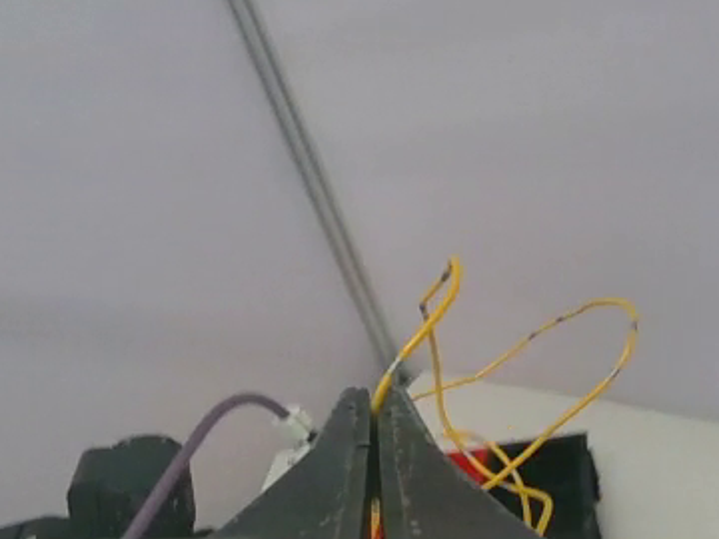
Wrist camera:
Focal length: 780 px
**is the spot at <290, 160> behind the spot at <616, 254> depth-wise
(Y/N)**
Y

**If you stretched a string from the spot at <116, 108> straight to the spot at <88, 124>, how long would it be?**
43 mm

**How far from the camera would you say the spot at <128, 430> is?**
994 mm

